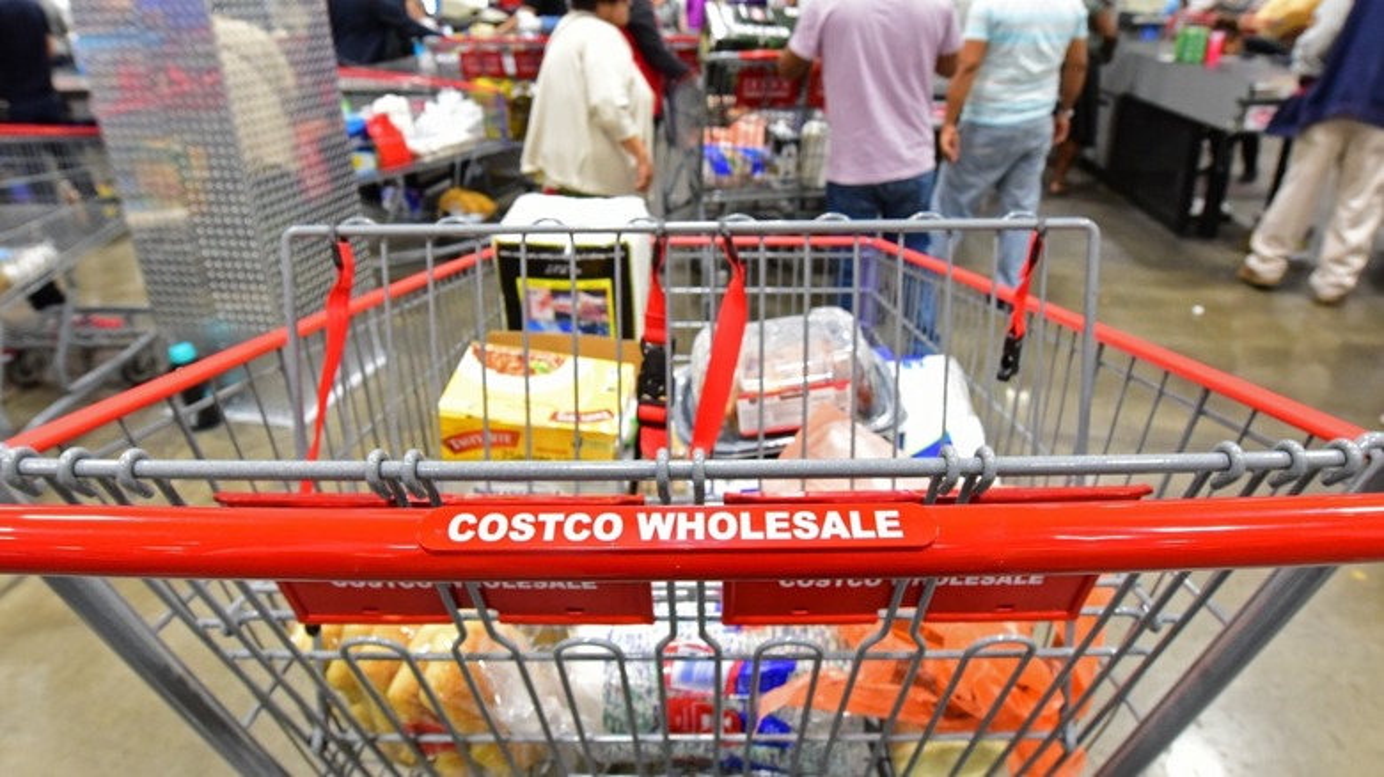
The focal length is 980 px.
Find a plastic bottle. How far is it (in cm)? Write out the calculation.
Position in the image: (194, 391)
Endpoints: (176, 343), (210, 428)
Apparent size = √((210 − 176)² + (428 − 343)²) = 92 px
True size ≈ 24.7 cm
Distance from the camera = focal length × true size / apparent size = 980 × 24.7 / 92 = 263.1 cm
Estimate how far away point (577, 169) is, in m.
2.984
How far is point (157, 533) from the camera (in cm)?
78.7
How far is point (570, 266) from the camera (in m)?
1.601
